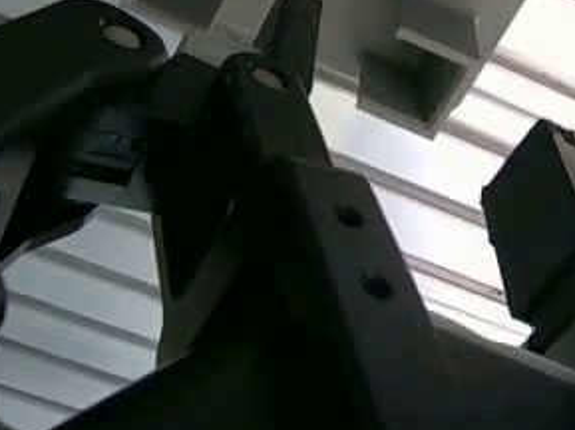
Let me know the depth of the spot at column 239, row 413. Answer in a sentence. Answer: The camera is separated from the spot at column 239, row 413 by 7.2 centimeters.
I'd like to know the distance between the spot at column 6, row 235 and the spot at column 361, row 395. Answer in a sentence. Answer: The spot at column 361, row 395 lies at a distance from the spot at column 6, row 235 of about 5.3 centimeters.
Measure how far the spot at column 239, row 413 and the spot at column 136, row 148 are from each other. Answer in a sentence. Answer: The actual distance between the spot at column 239, row 413 and the spot at column 136, row 148 is close to 4.6 centimeters.
The spot at column 343, row 2 closer than 70 centimeters to the lens? Answer: yes
